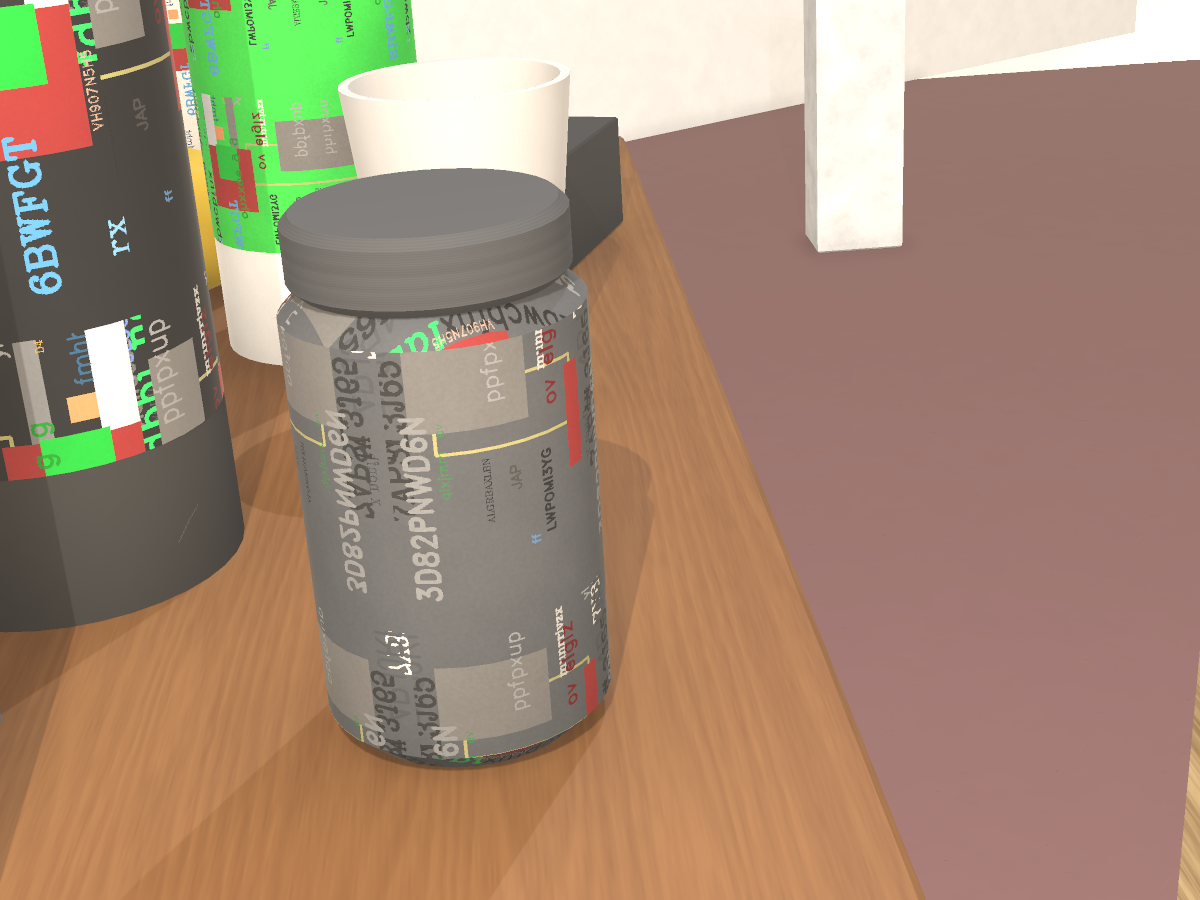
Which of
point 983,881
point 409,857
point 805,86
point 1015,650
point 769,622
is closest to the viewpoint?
point 409,857

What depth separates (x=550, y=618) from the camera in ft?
1.107

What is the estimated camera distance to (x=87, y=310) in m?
0.392

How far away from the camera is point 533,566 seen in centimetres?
33.1

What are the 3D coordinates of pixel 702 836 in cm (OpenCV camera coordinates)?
(1.9, 7.3, 32.3)

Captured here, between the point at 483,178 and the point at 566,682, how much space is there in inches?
4.05

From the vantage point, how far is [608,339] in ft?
1.936

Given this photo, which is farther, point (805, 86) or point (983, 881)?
point (805, 86)

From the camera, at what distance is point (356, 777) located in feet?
1.142

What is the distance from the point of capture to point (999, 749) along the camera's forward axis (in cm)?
179.1

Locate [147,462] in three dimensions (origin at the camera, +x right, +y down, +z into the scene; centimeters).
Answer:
(-10.9, 0.3, 41.3)

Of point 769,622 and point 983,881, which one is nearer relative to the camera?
point 769,622

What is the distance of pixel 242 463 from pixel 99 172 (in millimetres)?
138

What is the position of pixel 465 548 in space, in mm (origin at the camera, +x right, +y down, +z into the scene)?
(-26, 19, 324)

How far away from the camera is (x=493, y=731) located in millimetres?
340

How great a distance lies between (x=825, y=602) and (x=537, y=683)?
5.904 feet

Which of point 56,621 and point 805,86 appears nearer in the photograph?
point 56,621

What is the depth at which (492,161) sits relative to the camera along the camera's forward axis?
495 millimetres

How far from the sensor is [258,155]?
555 millimetres

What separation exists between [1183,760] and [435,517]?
159.5 cm

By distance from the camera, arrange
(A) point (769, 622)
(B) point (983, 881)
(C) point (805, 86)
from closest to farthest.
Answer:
(A) point (769, 622), (B) point (983, 881), (C) point (805, 86)

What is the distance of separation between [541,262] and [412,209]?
0.091 ft

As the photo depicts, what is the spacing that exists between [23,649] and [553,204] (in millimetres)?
181
